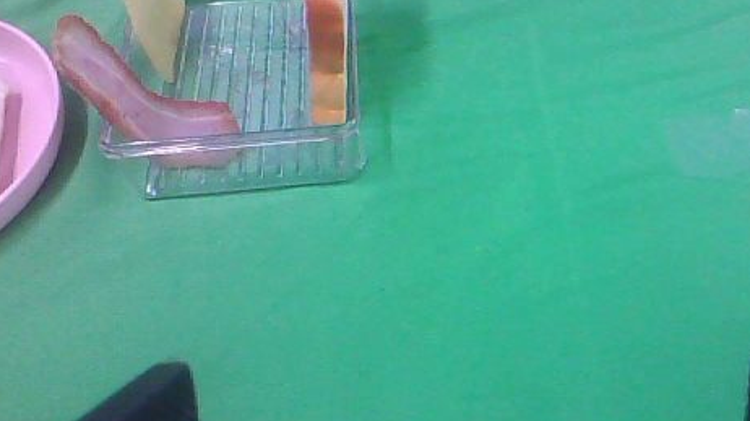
- How far ahead, along the approach direction, is the pink meat strip from the gripper fingers (cm)? Use a full sentence.
- The forward distance from the fingertips along the tool axis to the pink meat strip is 31.4 centimetres.
- Tell me the sideways distance I'd have to cover to line up with the pink meat strip. (Unit: cm) Use a full sentence.
- Measured left/right from the fingertips, the pink meat strip sits 18.2 centimetres left.
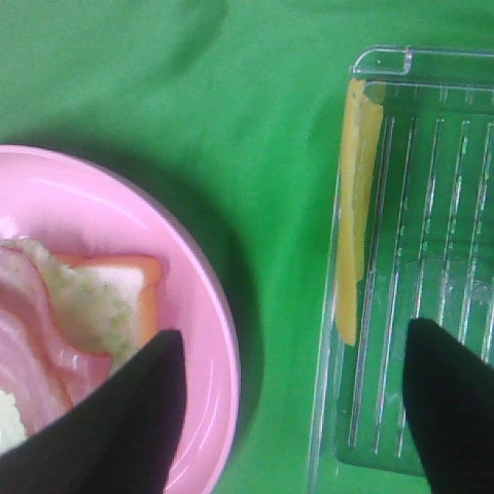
- How far ahead, along the approach direction, is the pink meat strip at (10, 277) from the gripper fingers (cm)? Use a full sentence.
- The forward distance from the fingertips along the tool axis to the pink meat strip at (10, 277) is 11.1 centimetres.
- Tell me the sideways distance I'd have to cover to line up with the pink meat strip at (10, 277). (Unit: cm) Use a full sentence.
- Measured left/right from the fingertips, the pink meat strip at (10, 277) sits 12.1 centimetres left.
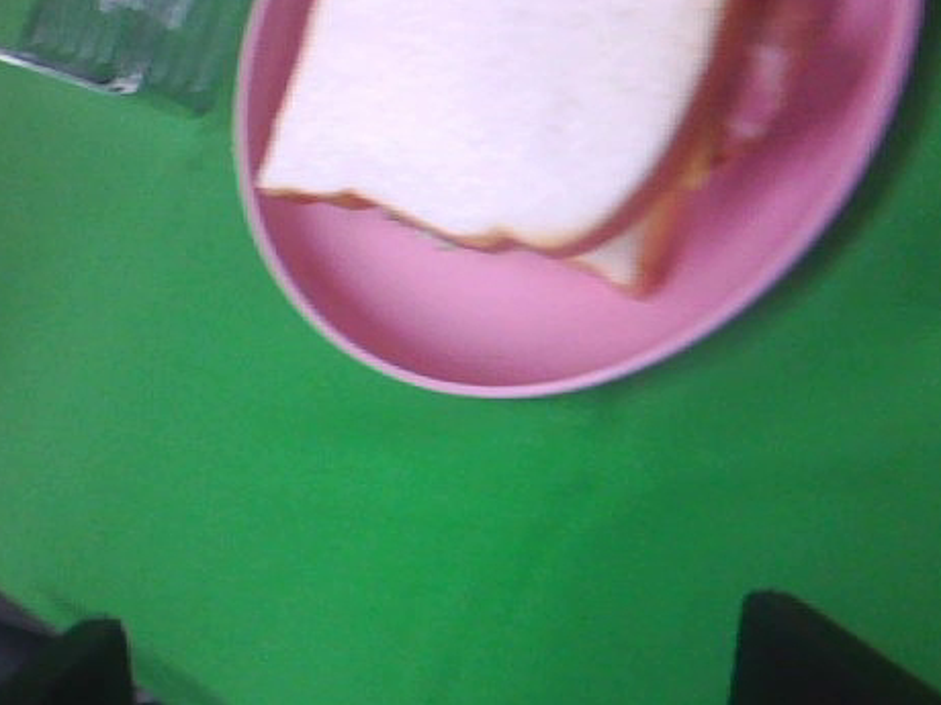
- How far ahead, along the approach direction, is the bread slice at (500, 103) from the gripper fingers (cm)? Use a full sentence.
- The forward distance from the fingertips along the tool axis to the bread slice at (500, 103) is 18.5 centimetres.
- Tell me the sideways distance I'd have to cover to line up with the bread slice at (500, 103). (Unit: cm) Use a full sentence.
- Measured left/right from the fingertips, the bread slice at (500, 103) sits 2.6 centimetres right.
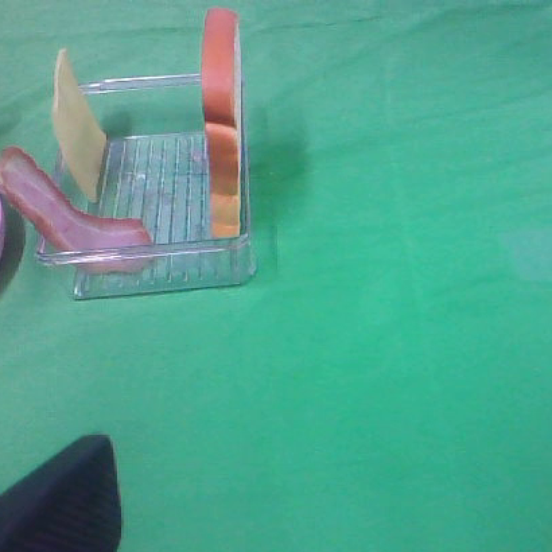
- How far ahead, along the approach direction, is the pink meat strip at (69, 228) from the gripper fingers (cm)? Use a full sentence.
- The forward distance from the fingertips along the tool axis to the pink meat strip at (69, 228) is 33.7 centimetres.
- Tell me the sideways distance I'd have to cover to line up with the pink meat strip at (69, 228). (Unit: cm) Use a full sentence.
- Measured left/right from the fingertips, the pink meat strip at (69, 228) sits 17.0 centimetres left.
